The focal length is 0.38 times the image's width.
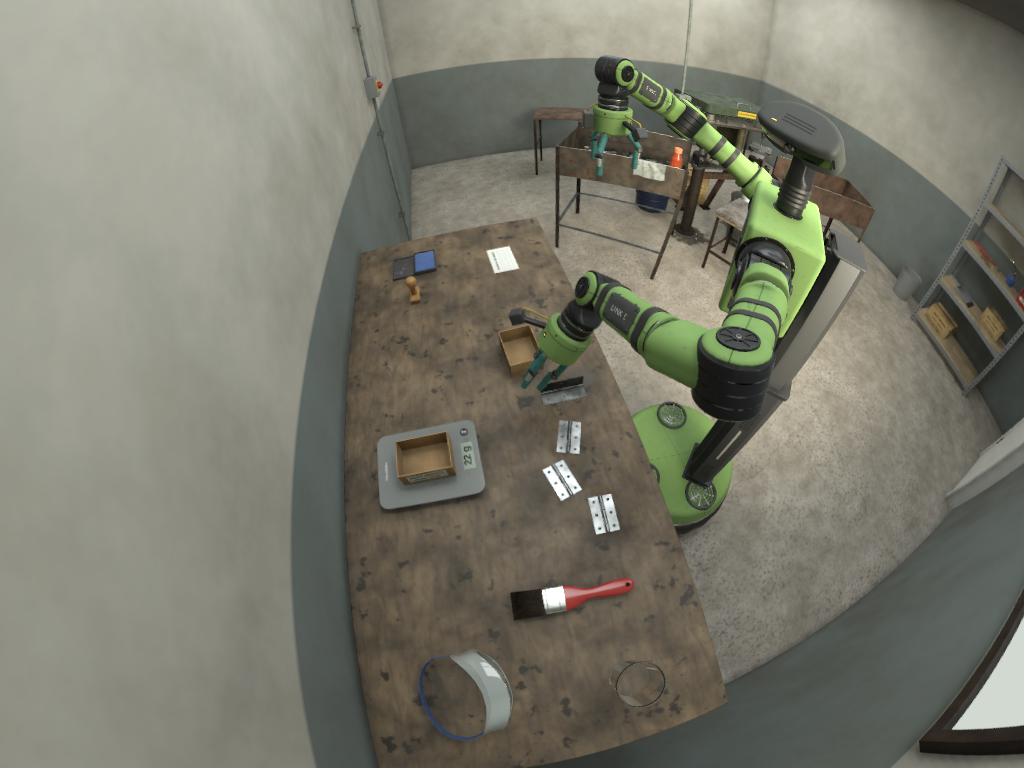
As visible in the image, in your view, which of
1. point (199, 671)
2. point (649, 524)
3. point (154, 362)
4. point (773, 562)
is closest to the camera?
point (199, 671)

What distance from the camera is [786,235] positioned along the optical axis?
1.767 feet

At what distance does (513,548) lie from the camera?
26.67 inches

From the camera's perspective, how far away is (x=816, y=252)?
513 millimetres

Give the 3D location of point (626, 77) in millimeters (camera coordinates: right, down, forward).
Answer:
(220, -589, 557)

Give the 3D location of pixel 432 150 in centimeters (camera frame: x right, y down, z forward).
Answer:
(-87.4, -256.8, 366.2)

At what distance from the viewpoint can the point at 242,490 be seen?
41.7cm

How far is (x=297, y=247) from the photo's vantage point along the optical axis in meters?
0.729

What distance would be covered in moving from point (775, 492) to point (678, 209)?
1676mm

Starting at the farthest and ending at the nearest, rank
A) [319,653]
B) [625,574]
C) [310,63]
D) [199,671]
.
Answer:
[310,63] → [625,574] → [319,653] → [199,671]

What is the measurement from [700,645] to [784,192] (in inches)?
34.20

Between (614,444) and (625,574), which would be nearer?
(625,574)

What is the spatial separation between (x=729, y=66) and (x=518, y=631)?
5.679 m

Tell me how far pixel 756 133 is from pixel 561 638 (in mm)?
6022

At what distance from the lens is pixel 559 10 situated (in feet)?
8.381

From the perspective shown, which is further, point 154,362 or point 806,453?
point 806,453

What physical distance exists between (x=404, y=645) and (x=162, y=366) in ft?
1.952

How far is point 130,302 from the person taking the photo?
0.839 ft

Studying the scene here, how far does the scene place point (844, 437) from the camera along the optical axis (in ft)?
5.353

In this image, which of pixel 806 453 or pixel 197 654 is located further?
pixel 806 453

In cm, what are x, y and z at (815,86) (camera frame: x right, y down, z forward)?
(346.7, -339.9, 248.1)

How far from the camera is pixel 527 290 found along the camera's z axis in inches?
42.48

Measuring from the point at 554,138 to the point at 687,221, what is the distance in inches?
83.15
